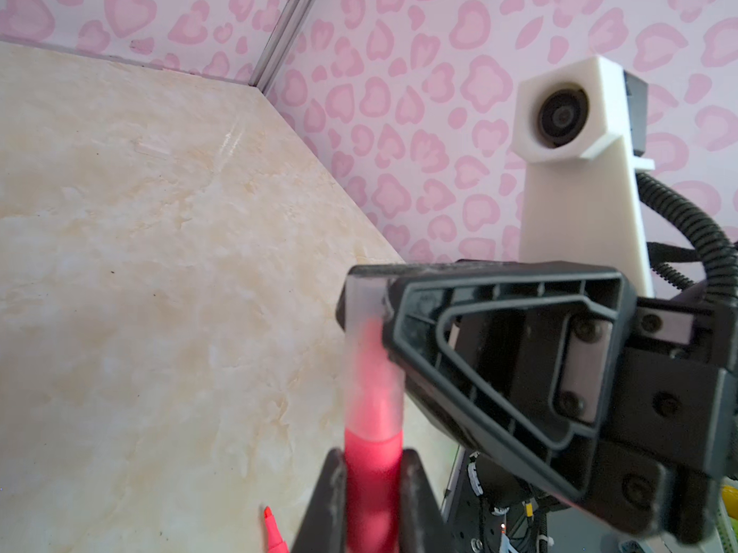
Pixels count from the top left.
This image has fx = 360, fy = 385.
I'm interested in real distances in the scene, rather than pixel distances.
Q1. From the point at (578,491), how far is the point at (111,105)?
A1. 58.6 cm

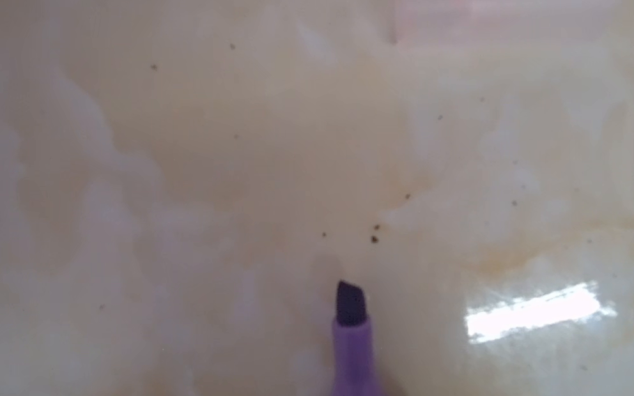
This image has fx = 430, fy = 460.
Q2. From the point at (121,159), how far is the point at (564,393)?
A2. 10.4 cm

